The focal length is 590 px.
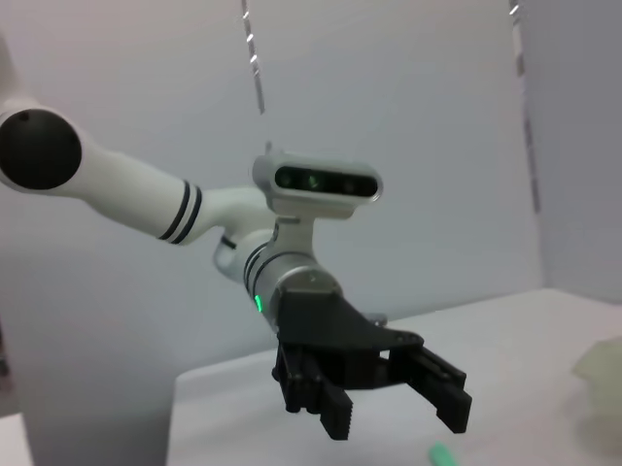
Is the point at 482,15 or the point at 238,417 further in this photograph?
the point at 482,15

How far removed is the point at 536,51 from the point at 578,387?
20.55 inches

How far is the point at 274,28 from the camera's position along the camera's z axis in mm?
871

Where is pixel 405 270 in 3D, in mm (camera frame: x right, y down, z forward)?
(140, 57, 933)

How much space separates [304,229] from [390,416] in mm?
223

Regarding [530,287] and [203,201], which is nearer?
[203,201]

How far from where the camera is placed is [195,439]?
1.988 ft

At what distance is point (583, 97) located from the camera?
801 millimetres

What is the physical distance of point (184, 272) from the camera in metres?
0.872

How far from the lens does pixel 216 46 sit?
2.826 ft

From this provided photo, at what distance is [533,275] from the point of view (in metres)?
0.960

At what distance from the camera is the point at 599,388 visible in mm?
457

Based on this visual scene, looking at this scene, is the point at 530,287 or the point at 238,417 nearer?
the point at 238,417

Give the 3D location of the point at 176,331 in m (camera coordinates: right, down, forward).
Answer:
(-0.209, 0.144, 0.873)

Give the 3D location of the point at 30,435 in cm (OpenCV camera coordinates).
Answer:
(-39.9, 28.1, 82.7)

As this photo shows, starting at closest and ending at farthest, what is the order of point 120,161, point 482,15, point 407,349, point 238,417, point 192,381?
1. point 407,349
2. point 120,161
3. point 238,417
4. point 192,381
5. point 482,15

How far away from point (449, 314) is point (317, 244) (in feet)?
0.746

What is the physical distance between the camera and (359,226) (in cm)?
91.7

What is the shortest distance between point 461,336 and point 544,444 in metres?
0.307

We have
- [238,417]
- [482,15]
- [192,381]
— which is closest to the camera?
[238,417]

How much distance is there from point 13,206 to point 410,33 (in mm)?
622

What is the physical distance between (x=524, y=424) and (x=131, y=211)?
0.387 m

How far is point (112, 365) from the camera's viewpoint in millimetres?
852
